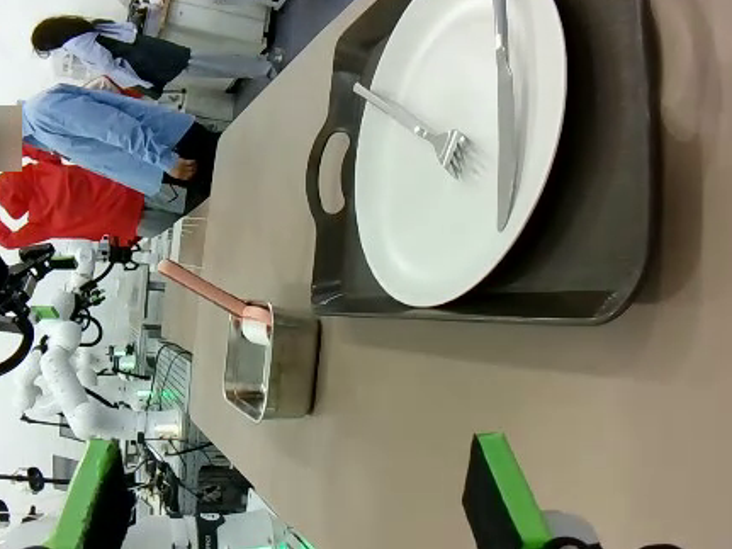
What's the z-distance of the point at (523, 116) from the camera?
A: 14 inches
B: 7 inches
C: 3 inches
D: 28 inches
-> A
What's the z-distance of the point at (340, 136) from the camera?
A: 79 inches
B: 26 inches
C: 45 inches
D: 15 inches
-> B
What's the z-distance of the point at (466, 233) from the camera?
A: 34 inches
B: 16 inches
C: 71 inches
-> B
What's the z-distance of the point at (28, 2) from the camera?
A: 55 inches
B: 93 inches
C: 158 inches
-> C
